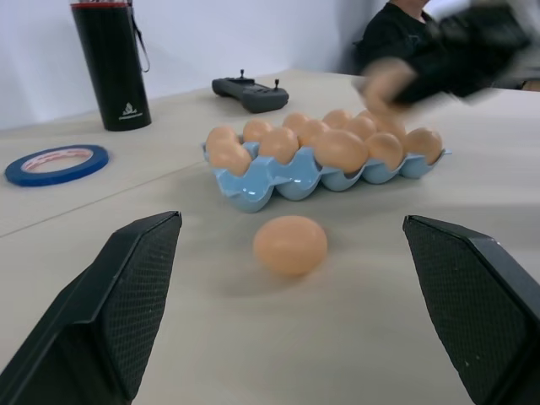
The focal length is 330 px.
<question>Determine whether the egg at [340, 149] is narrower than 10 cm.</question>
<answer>Yes.</answer>
